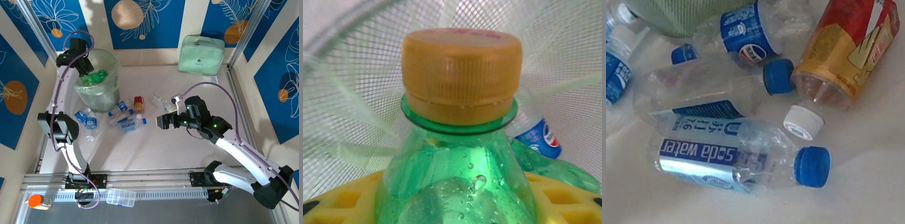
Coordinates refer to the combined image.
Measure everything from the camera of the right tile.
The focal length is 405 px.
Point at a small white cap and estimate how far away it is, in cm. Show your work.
Pixel: (803, 121)
Edge pixels: (787, 115), (819, 130)
Size in pixels = √((819 − 787)² + (130 − 115)²) = 35 px
Actual size ≈ 2.9 cm
Distance = focal length × actual size / size in pixels = 405 × 2.9 / 35 = 33.6 cm
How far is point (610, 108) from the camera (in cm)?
49.2
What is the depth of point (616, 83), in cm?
47.1
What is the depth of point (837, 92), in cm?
32.6
